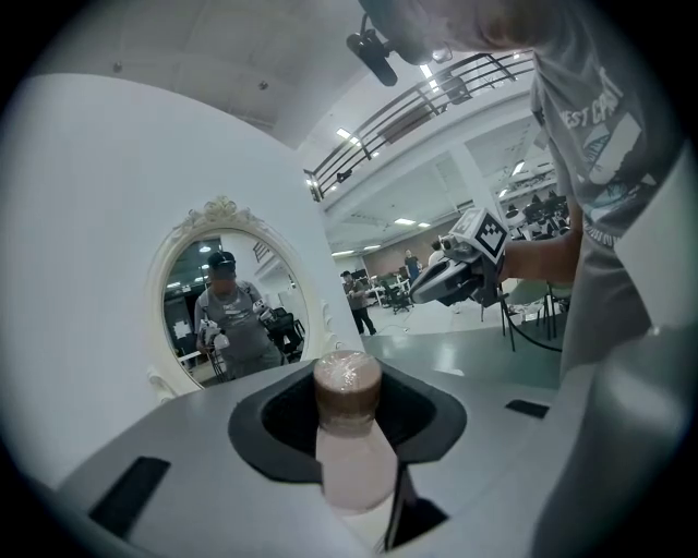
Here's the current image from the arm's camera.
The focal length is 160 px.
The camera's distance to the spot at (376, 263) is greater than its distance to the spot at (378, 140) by 2.78 m.
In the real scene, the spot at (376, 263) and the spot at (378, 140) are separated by 3.37 m, point to point.
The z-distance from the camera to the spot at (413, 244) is 4.53 m.
